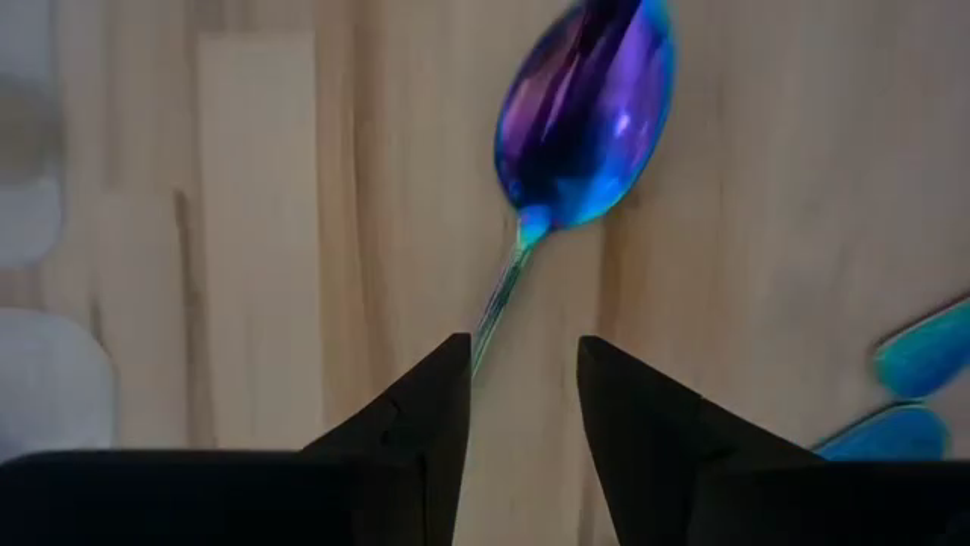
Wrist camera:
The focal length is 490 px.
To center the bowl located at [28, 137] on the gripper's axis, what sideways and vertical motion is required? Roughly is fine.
The gripper should go 0.17 meters left and 0.04 meters up.
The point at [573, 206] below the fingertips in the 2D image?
No.
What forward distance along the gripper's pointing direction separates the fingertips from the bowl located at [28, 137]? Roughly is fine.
Approx. 0.08 meters.
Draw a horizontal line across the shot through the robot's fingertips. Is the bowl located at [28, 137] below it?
No.
